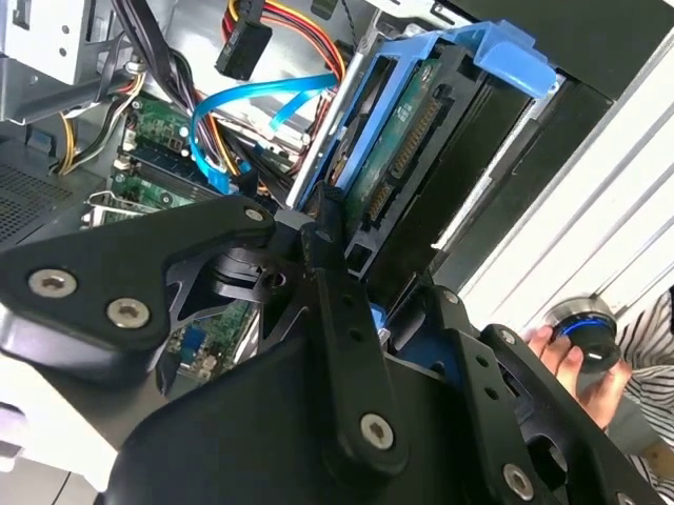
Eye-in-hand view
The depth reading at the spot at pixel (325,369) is 7 cm.
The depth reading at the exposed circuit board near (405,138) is 12 cm.
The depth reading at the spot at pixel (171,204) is 39 cm.
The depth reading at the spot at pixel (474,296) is 44 cm.
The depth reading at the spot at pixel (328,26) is 32 cm.
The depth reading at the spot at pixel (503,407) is 8 cm.
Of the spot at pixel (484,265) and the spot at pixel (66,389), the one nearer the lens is the spot at pixel (66,389).
